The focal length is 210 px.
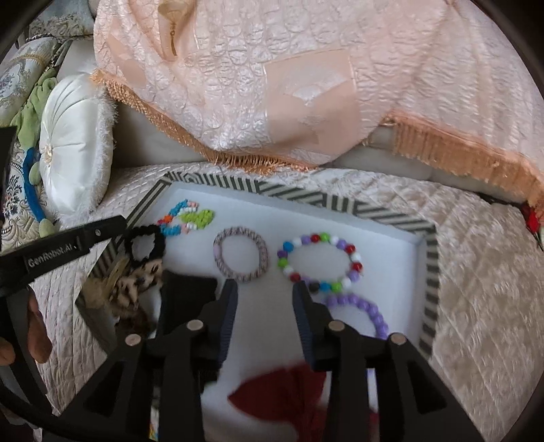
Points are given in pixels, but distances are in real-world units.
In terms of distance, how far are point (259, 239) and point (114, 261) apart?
18.7cm

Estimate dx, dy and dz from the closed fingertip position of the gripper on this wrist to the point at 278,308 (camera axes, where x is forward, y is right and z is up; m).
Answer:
(0.034, 0.011, -0.026)

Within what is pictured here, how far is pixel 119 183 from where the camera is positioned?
15.27 inches

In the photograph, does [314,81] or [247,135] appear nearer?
[314,81]

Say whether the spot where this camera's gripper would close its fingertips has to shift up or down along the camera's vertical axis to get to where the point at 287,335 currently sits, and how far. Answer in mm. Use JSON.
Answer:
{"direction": "down", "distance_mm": 44}

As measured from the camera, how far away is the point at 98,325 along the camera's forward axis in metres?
0.15

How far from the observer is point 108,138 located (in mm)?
276

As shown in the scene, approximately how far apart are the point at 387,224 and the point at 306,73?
170 millimetres

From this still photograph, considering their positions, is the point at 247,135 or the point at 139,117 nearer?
the point at 247,135

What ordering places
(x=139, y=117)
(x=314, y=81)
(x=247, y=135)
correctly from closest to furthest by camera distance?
(x=314, y=81) < (x=247, y=135) < (x=139, y=117)

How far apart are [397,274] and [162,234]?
256mm

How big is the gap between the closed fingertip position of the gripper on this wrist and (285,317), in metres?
0.05

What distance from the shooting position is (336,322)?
0.08 metres

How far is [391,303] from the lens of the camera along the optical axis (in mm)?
142

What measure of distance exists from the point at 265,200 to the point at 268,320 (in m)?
0.12

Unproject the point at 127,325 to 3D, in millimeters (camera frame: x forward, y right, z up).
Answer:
(148, -124, -85)

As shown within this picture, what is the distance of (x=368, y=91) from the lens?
144 mm

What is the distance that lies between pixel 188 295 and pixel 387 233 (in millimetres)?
185

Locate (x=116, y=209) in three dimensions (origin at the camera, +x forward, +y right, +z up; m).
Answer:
(0.322, -0.277, 0.043)

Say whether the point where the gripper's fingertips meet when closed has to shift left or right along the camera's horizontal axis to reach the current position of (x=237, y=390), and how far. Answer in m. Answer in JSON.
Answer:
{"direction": "left", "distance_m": 0.018}

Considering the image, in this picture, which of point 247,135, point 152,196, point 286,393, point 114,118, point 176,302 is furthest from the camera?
point 114,118

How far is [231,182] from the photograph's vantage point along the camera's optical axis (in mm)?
227

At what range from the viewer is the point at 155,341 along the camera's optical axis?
69 mm

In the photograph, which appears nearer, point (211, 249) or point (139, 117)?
point (211, 249)

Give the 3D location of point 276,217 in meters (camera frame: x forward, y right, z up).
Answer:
(0.218, 0.015, 0.016)

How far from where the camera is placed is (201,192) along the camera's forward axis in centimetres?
26.5

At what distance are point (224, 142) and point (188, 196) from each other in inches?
3.52
